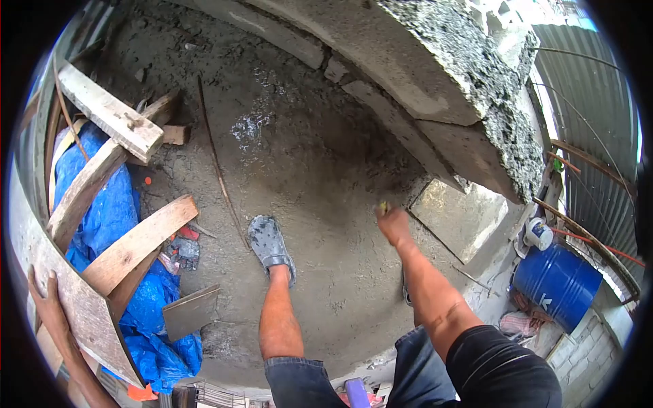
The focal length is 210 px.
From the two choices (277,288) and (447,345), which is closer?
(447,345)

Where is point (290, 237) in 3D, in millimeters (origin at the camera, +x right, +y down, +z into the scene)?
(-140, 93, 709)

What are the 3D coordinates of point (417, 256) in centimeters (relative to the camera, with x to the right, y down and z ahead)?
(18.5, 10.0, 41.7)

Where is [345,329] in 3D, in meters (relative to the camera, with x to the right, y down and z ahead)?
(0.081, 0.679, 1.060)

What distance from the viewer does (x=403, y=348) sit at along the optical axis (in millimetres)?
511

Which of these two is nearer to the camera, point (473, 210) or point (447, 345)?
point (447, 345)

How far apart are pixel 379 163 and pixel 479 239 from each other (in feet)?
2.642

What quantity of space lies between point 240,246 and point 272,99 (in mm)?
502

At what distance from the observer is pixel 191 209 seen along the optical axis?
1.864 feet

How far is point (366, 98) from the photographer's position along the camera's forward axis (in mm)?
425

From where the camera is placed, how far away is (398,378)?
43.5 centimetres

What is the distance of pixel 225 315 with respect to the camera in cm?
85.3

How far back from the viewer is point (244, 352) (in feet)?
3.509

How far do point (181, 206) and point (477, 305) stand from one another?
2049 mm

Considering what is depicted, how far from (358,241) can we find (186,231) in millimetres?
646

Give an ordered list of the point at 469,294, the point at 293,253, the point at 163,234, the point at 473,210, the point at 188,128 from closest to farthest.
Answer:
the point at 163,234
the point at 188,128
the point at 293,253
the point at 473,210
the point at 469,294

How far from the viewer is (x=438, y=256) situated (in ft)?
3.018

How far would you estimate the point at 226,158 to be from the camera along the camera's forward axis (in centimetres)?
56.1

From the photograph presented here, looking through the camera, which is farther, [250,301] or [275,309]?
[250,301]

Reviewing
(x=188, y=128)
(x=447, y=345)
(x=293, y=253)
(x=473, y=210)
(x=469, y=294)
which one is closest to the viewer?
(x=447, y=345)

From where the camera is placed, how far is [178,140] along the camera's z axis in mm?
465

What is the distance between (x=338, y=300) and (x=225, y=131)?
0.834m

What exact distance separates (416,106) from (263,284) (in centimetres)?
80.6
